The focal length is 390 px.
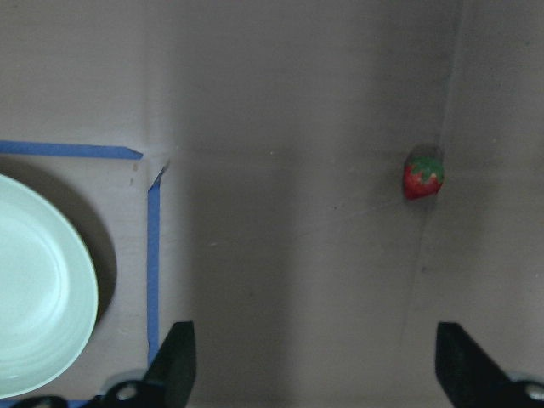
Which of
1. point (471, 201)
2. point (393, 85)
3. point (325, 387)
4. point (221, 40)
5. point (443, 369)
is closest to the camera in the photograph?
point (443, 369)

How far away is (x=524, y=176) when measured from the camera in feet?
1.162

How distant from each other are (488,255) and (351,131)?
17.8cm

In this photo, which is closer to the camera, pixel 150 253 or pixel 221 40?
pixel 221 40

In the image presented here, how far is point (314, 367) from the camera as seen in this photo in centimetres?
37.9

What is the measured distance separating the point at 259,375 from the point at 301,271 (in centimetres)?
11.2

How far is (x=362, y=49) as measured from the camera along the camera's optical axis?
0.316 m

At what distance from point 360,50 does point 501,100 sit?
131 millimetres

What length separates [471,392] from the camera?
11.8 cm

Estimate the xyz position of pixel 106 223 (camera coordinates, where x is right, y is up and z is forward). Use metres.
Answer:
(-0.140, -0.015, 0.328)

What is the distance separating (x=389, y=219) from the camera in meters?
0.351

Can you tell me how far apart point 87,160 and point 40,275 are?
0.352 ft

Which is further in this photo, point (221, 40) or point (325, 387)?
point (325, 387)

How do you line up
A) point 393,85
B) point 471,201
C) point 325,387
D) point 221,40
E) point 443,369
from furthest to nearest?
1. point 325,387
2. point 471,201
3. point 393,85
4. point 221,40
5. point 443,369

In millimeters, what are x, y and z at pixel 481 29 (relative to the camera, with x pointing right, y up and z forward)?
(169, 144, 321)

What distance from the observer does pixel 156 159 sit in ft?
1.049

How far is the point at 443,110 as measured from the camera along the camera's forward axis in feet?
1.093

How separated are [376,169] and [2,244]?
0.318 meters

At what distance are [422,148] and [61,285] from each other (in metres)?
0.328

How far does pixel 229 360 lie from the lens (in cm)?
37.0

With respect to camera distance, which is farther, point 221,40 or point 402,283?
point 402,283

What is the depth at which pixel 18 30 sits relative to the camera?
0.947 feet

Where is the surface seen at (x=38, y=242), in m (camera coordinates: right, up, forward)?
(-0.193, -0.031, 0.323)
